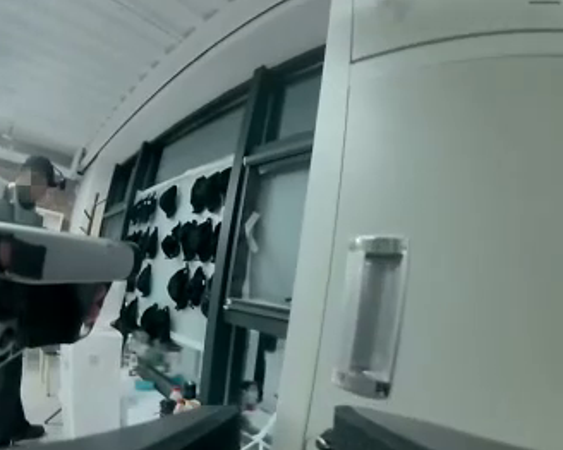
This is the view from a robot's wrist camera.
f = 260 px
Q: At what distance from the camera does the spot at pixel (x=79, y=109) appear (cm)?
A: 256.2 centimeters
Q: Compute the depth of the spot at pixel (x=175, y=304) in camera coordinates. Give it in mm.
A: 1632 millimeters
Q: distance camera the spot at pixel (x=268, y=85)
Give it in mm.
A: 1659 millimeters
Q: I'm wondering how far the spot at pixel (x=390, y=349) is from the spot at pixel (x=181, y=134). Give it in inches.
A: 105.4 inches
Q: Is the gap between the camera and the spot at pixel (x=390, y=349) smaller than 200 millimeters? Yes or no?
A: yes
